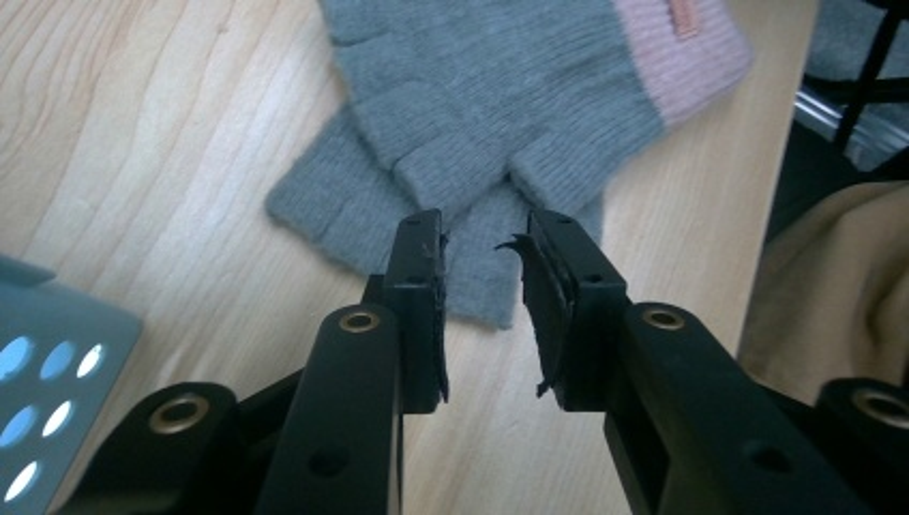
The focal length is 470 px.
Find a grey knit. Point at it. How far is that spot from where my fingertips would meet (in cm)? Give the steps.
Where the fingertips would meet: pixel (494, 288), depth ≈ 11.4 cm
Grey knit: pixel (487, 80), depth ≈ 16.4 cm
Ahead = object depth - fingertip depth = 16.4 - 11.4 = 5.0 cm
Right of the fingertips ≈ 0.2 cm
Down from the fingertips ≈ -7.0 cm
Total distance = sqrt(ahead^2 + right^2 + down^2) = sqrt(5.0^2 + 0.2^2 + (-7.0)^2) = 8.6 cm
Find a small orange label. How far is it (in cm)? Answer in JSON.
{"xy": [689, 26], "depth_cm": 17.7}
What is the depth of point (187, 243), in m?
0.154
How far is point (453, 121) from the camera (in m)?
0.164
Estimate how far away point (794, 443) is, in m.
0.053
